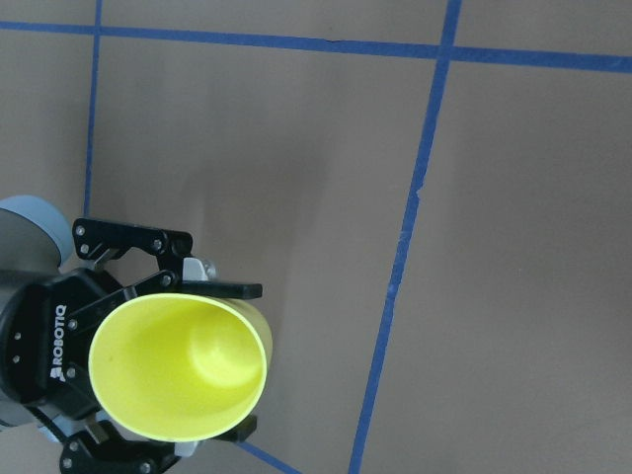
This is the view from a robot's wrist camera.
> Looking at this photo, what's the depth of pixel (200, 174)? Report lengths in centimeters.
46.2 cm
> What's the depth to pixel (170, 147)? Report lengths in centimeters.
47.8 cm
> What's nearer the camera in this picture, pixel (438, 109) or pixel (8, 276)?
pixel (8, 276)
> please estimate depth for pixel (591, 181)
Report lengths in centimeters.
30.0 cm
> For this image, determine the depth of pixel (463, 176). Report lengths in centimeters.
33.8 cm
